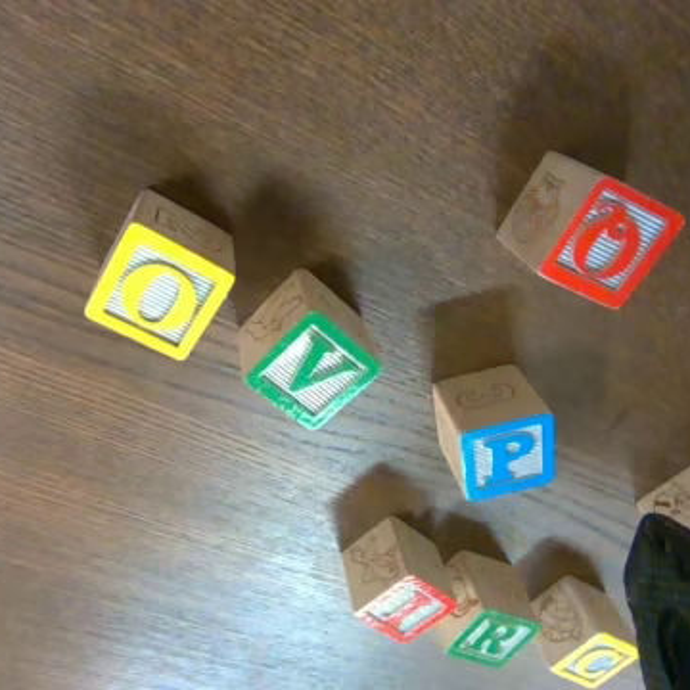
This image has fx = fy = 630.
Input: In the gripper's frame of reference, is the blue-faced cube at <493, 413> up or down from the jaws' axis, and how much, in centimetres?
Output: down: 3.5
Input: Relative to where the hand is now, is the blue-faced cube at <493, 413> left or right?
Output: right
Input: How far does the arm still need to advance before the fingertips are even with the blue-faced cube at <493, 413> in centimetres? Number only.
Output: 9.9
